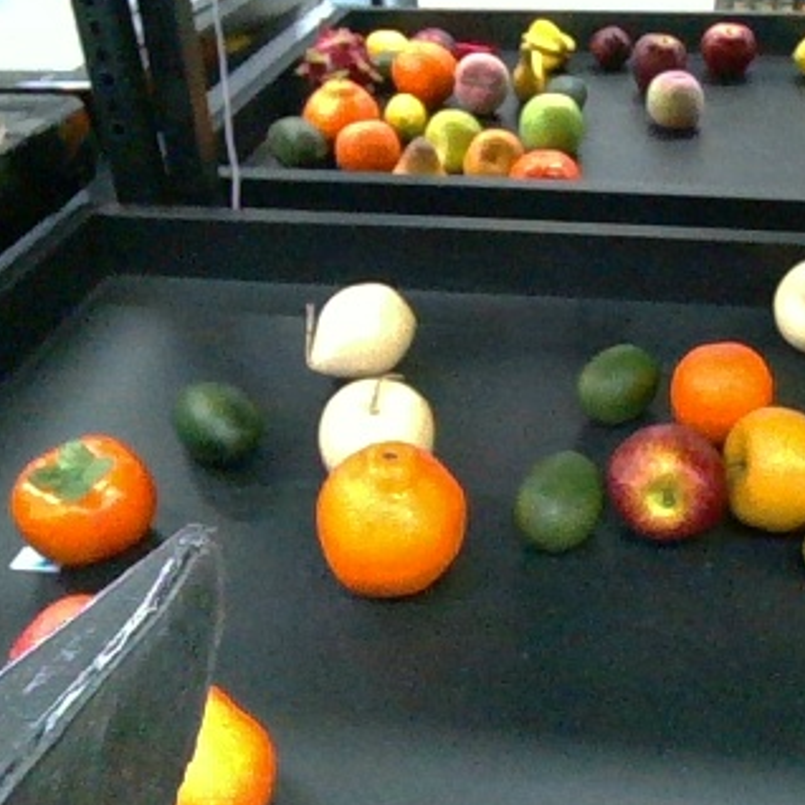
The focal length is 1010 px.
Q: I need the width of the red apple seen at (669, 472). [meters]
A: 0.080 meters
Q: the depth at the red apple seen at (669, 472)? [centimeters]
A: 66.2 centimeters
